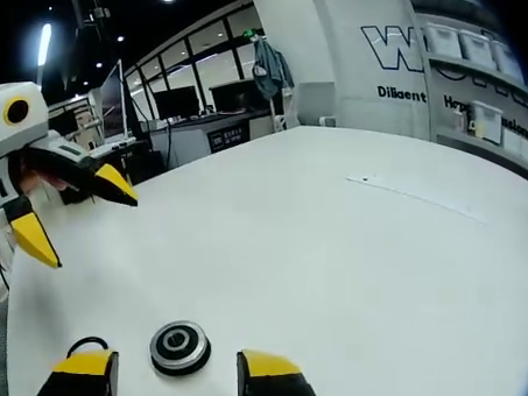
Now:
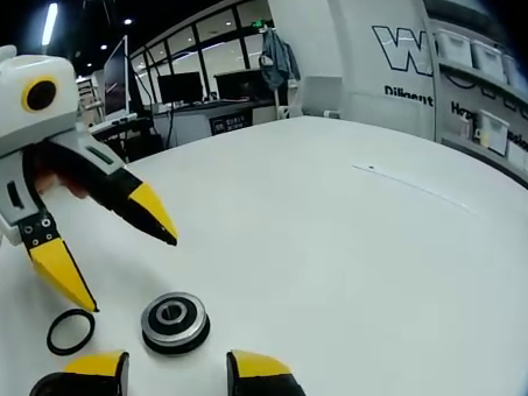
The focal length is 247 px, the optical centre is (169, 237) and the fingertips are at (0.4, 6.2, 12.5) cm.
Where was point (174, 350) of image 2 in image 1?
[180, 372]
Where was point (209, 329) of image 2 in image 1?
[210, 351]
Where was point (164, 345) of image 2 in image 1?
[171, 368]
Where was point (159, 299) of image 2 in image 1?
[165, 328]
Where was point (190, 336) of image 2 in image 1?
[193, 359]
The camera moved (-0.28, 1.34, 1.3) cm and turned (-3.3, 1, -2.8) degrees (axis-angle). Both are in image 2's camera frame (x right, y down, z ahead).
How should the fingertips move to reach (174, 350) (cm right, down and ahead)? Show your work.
In image 1: (180, 372)
Lens distortion: too large to triangulate
Depth ≈ 13.7 cm
Right of the camera ≈ 0.3 cm
Down from the camera ≈ 6.8 cm
From the fingertips = (right, down, depth) − fingertips = (0.3, 6.8, 13.7) − (0.4, 6.2, 12.5) = (-0.1, 0.6, 1.2) cm
Is that point where the fingertips would close? maybe
